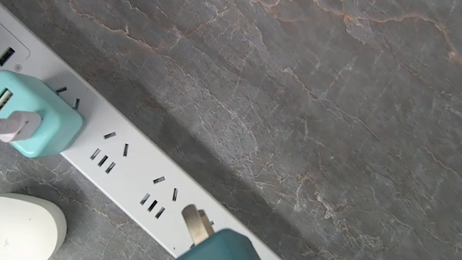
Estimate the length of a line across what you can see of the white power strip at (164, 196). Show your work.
Actual size ≈ 4.3 cm
Opposite edges: (140, 224), (186, 173)
Size in the image = √((186 − 140)² + (224 − 173)²) = 69 px
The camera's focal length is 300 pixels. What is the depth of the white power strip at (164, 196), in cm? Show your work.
Distance = focal length × actual size / size in the image = 300 × 4.3 / 69 = 18.7 cm
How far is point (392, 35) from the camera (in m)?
0.28
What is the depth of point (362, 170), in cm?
27.1
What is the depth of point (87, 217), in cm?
21.0
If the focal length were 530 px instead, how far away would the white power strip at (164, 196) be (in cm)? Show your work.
Distance = focal length × actual size / size in the image = 530 × 4.3 / 69 = 33.0 cm
